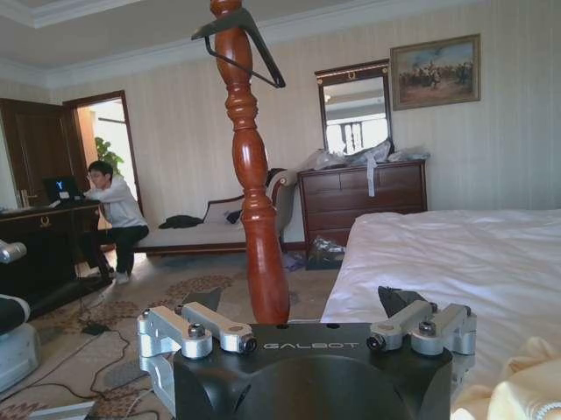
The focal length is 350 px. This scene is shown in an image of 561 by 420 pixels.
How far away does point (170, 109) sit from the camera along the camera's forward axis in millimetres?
4157

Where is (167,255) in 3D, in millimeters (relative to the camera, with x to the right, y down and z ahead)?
(-1440, 517, 4335)

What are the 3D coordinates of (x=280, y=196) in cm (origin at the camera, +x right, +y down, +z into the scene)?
(-2.2, -17.2, 321.7)

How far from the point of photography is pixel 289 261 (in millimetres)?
3311

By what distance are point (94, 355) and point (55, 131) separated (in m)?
3.535

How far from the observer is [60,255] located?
2.990m

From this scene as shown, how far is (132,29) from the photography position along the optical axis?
3.518 meters

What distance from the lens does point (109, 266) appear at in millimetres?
3487

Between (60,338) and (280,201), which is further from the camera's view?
(280,201)

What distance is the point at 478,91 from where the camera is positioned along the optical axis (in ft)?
10.922

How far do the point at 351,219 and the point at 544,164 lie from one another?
1929 mm

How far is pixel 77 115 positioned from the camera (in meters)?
4.557

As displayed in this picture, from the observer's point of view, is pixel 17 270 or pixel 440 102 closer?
pixel 17 270

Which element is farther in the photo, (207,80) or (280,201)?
(207,80)

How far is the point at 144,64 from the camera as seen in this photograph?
415.6 centimetres

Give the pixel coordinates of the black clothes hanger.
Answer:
(241,45)

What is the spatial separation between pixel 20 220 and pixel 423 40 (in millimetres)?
3882

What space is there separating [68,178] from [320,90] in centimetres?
257.6
